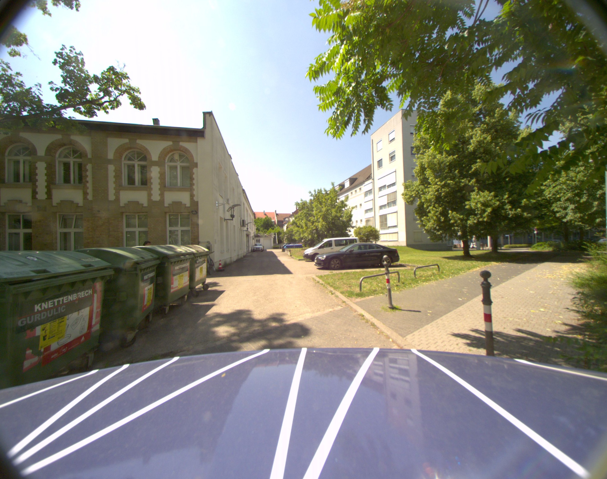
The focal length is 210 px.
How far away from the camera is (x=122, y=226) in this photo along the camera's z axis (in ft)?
37.0

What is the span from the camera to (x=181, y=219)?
12.1 meters

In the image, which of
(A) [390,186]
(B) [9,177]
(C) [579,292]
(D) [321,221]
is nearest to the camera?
(C) [579,292]

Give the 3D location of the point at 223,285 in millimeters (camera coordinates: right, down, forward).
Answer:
(-3127, 1676, 8237)

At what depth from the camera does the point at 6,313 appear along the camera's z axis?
164cm

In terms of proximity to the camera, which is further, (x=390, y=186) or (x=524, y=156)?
(x=390, y=186)

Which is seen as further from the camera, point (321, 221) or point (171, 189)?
point (321, 221)

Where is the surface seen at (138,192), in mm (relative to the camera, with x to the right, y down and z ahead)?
(-8756, -2576, 11202)

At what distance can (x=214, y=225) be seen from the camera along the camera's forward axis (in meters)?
12.0

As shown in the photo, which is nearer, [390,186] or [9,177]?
[9,177]

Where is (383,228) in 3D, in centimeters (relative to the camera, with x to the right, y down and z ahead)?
(1290, -215, 3497)

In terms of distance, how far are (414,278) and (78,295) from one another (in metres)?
8.23

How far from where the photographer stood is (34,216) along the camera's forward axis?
34.0ft

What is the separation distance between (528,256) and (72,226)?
99.0 ft

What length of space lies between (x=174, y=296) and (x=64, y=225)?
12347 mm

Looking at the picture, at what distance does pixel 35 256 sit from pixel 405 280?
55.7 ft

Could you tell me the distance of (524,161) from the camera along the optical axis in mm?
2328

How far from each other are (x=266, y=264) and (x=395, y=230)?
76.2 ft

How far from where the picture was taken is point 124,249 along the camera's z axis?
11319 millimetres

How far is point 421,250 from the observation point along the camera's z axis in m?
27.5

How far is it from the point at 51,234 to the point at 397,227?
33.9 meters

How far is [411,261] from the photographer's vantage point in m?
14.6

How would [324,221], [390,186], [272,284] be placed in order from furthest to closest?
[390,186], [324,221], [272,284]
